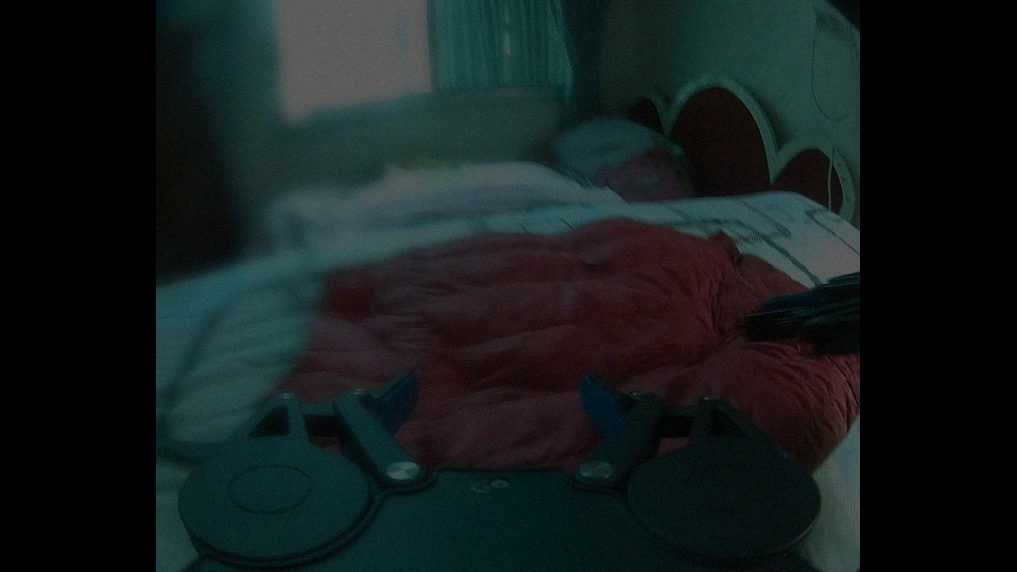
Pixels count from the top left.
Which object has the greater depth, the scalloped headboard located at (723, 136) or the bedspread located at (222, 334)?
scalloped headboard

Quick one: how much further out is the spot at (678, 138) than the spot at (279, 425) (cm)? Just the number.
125.5

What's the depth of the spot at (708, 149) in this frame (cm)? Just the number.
117.9

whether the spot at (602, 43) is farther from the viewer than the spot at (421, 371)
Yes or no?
Yes.

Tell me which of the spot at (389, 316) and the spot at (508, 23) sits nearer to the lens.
spot at (389, 316)

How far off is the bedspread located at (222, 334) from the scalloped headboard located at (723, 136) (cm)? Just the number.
169.5

